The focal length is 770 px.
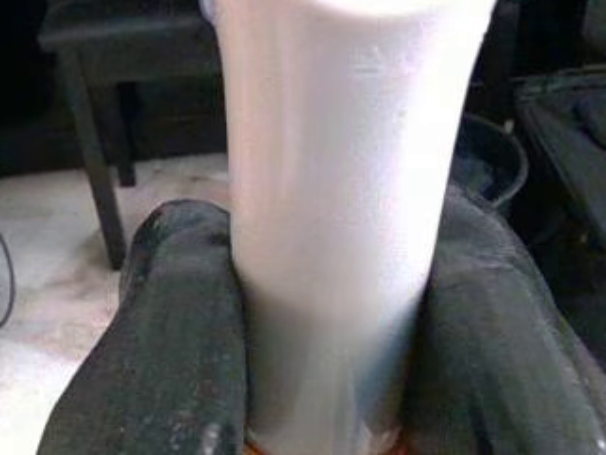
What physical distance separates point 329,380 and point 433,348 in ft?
0.04

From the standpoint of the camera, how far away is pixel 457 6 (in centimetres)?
6.2

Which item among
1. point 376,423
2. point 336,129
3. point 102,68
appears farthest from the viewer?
point 102,68

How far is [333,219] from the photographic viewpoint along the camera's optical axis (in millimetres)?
70

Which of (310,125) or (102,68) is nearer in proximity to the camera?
(310,125)

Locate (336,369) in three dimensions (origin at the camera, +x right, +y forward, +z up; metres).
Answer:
(0.003, 0.080, -0.014)

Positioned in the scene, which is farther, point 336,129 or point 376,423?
point 376,423

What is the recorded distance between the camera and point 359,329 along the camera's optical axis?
0.253 feet

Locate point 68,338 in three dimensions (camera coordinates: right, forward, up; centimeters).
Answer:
(-33.5, 109.2, -15.8)

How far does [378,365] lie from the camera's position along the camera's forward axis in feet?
0.26

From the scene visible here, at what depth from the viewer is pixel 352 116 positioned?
0.06 metres

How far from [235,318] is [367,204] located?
0.66 inches

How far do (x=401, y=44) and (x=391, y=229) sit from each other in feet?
0.06

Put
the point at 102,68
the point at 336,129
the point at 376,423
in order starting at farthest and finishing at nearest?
the point at 102,68 > the point at 376,423 > the point at 336,129

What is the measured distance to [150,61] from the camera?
3.228ft

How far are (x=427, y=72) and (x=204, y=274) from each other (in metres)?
0.03

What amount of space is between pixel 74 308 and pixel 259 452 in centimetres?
110.9

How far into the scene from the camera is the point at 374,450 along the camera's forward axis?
0.09 metres

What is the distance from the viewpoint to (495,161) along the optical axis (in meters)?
0.99

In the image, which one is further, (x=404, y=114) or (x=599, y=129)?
(x=599, y=129)

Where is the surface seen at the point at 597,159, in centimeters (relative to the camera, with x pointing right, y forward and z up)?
(39.3, 104.7, 9.3)

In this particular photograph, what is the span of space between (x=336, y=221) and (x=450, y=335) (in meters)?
0.01

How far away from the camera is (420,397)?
0.264 ft
